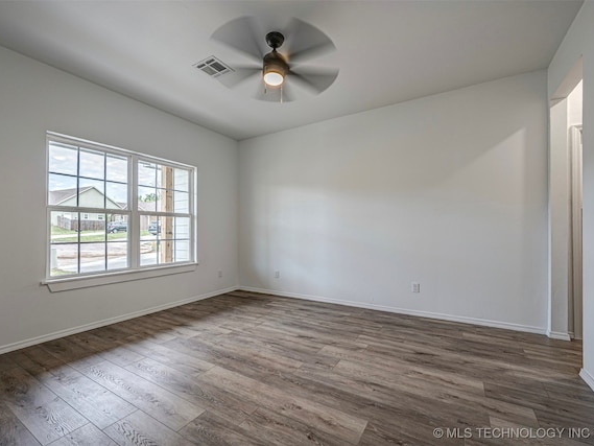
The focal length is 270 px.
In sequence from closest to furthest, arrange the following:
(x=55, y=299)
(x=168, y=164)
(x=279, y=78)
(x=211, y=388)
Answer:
(x=211, y=388), (x=279, y=78), (x=55, y=299), (x=168, y=164)

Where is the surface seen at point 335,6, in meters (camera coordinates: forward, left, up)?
(2.03, -0.29, 1.63)

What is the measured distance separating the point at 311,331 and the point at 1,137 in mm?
3565

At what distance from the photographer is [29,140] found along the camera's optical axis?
101 inches

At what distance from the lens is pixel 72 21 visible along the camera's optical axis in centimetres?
212

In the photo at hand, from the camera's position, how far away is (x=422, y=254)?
11.5 feet

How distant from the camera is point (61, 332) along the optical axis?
2750 mm

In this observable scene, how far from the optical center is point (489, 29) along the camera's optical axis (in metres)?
2.30

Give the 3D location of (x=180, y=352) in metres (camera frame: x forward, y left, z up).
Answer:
(2.45, 1.09, -1.20)

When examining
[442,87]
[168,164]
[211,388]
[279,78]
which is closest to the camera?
[211,388]

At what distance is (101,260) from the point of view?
10.4ft

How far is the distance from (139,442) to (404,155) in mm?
3814

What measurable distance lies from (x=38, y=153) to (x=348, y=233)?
12.3 ft

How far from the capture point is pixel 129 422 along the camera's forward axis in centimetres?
155

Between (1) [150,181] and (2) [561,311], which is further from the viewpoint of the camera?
(1) [150,181]

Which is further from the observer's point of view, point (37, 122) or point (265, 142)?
point (265, 142)

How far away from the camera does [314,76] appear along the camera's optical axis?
266cm

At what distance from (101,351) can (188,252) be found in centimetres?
196

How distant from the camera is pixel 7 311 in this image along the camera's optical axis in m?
2.41

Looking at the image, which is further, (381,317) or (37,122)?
(381,317)

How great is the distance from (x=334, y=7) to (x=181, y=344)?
3.24m

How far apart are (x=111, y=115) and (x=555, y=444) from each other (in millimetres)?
4728

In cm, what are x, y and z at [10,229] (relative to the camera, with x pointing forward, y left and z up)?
(245, 270, -6)
